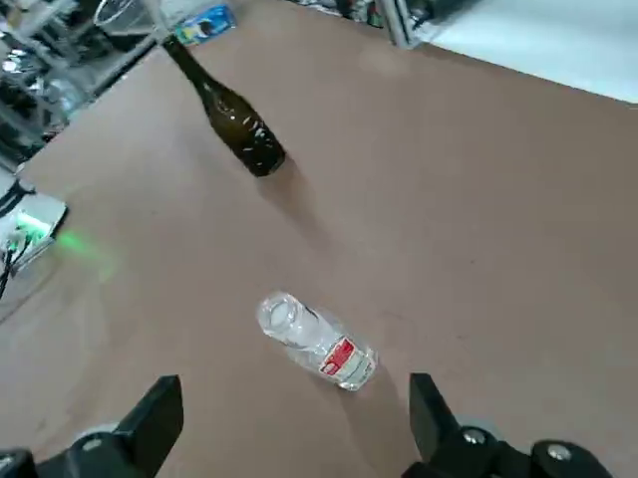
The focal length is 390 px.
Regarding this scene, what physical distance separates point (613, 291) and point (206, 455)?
53.8 cm

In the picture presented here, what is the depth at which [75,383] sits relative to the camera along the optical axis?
72.2 centimetres

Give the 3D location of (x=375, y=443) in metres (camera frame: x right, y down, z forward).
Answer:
(0.062, 0.231, 0.436)

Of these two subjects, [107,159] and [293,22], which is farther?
[107,159]

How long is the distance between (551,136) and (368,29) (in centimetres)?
55.3

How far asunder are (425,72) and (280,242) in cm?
42.8

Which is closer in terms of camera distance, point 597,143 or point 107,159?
point 597,143

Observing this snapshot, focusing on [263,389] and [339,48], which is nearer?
[263,389]

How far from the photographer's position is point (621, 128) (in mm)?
499

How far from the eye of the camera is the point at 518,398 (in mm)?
397

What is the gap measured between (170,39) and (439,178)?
468 mm

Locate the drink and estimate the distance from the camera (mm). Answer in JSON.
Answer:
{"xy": [319, 343], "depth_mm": 379}

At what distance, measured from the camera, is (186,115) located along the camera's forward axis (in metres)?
1.114

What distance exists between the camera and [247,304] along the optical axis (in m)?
0.632

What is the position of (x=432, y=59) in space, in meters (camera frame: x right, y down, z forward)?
(0.217, -0.353, 0.745)

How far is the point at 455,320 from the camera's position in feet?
1.536

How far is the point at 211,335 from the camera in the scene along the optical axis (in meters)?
0.631

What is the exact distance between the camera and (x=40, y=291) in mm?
966
